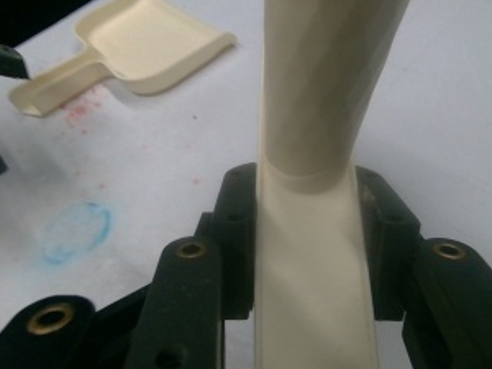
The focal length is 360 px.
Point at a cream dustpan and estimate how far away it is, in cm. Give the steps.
Pixel: (150, 45)
Opposite edges: (20, 107), (191, 17)
Span in pixels = √((191 − 20)² + (107 − 17)²) = 193 px
Real span ≈ 18.1 cm
Distance from the camera = focal length × real span ÷ span in pixels = 360 × 18.1 ÷ 193 = 33.8 cm
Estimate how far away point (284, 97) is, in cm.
8.1
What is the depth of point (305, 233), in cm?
8.8
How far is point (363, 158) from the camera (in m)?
0.220
